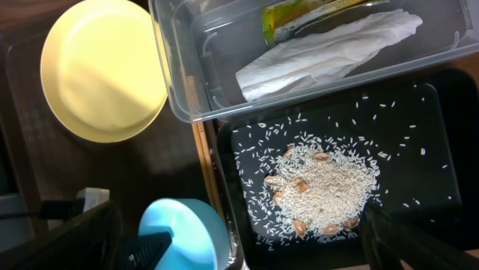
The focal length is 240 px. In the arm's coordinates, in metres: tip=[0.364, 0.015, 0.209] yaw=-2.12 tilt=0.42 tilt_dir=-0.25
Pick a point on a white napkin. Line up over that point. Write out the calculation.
White napkin: at (322, 49)
Going straight down, the gripper lands at: (260, 157)
Error right in the image ≈ 0.069 m
Error up in the image ≈ 0.123 m
Image right, in the arm's axes = (cos(yaw), sin(yaw)) = (cos(-2.12), sin(-2.12)) = (-0.522, -0.853)
Image up, in the arm's axes = (-sin(yaw), cos(yaw)) = (0.853, -0.522)
Move = error right × image right + error up × image up = 0.069 × (-0.522, -0.853) + 0.123 × (0.853, -0.522) = (0.069, -0.123) m
New position = tip + move = (0.364, 0.015) + (0.069, -0.123) = (0.433, -0.108) m
Distance to move = √(0.069² + (-0.123)²) = 0.141 m
Lined up to begin with (within 0.02 m)? 0.141 ≥ 0.02, so no
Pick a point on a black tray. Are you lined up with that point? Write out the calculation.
Black tray: at (419, 135)
Going straight down, the gripper lands at: (260, 157)
Error right in the image ≈ 0.185 m
Error up in the image ≈ 0.029 m
Image right, in the arm's axes = (cos(yaw), sin(yaw)) = (cos(-2.12), sin(-2.12)) = (-0.522, -0.853)
Image up, in the arm's axes = (-sin(yaw), cos(yaw)) = (0.853, -0.522)
Move = error right × image right + error up × image up = 0.185 × (-0.522, -0.853) + 0.029 × (0.853, -0.522) = (-0.072, -0.173) m
New position = tip + move = (0.364, 0.015) + (-0.072, -0.173) = (0.292, -0.158) m
Distance to move = √((-0.072)² + (-0.173)²) = 0.187 m
Lined up (within 0.02 m)? 0.187 ≥ 0.02, so no
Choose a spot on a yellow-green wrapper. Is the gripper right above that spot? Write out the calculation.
Yellow-green wrapper: at (300, 15)
Going straight down, the gripper lands at: (260, 157)
Error right in the image ≈ 0.045 m
Error up in the image ≈ 0.161 m
Image right, in the arm's axes = (cos(yaw), sin(yaw)) = (cos(-2.12), sin(-2.12)) = (-0.522, -0.853)
Image up, in the arm's axes = (-sin(yaw), cos(yaw)) = (0.853, -0.522)
Move = error right × image right + error up × image up = 0.045 × (-0.522, -0.853) + 0.161 × (0.853, -0.522) = (0.114, -0.122) m
New position = tip + move = (0.364, 0.015) + (0.114, -0.122) = (0.478, -0.107) m
Distance to move = √(0.114² + (-0.122)²) = 0.167 m
Lined up (within 0.02 m)? 0.167 ≥ 0.02, so no
